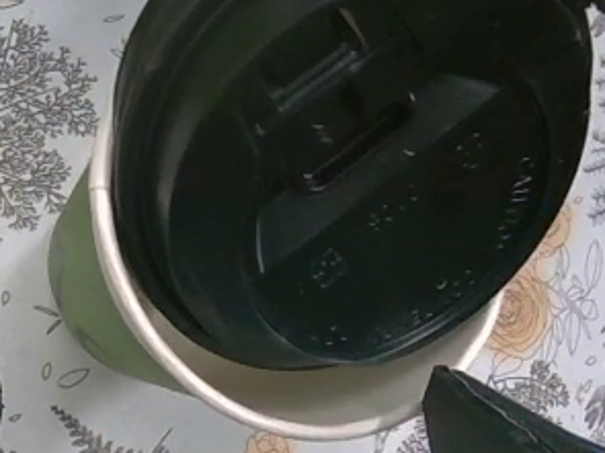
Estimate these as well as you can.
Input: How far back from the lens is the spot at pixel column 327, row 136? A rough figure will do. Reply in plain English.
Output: It's roughly 13 cm from the lens.
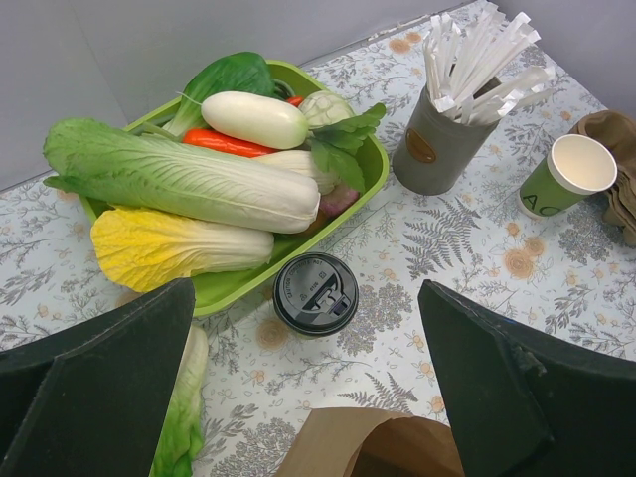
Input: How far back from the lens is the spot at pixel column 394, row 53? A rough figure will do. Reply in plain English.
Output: It's roughly 72 cm from the lens.
